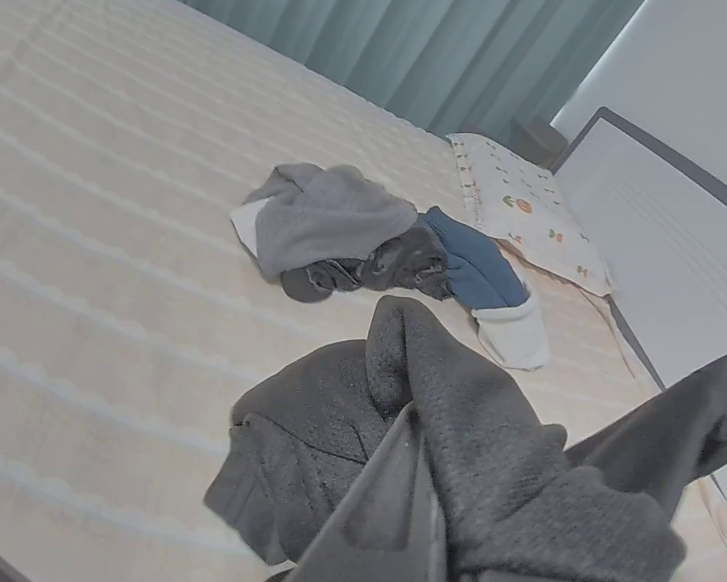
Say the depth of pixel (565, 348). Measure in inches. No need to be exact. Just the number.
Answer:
26
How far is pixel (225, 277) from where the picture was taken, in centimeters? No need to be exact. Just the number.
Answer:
43
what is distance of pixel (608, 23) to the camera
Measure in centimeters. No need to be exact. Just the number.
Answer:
111
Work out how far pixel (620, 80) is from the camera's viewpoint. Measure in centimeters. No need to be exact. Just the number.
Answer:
106
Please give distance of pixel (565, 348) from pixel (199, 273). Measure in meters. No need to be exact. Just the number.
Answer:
0.63
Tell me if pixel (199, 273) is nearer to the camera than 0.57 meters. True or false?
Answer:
True
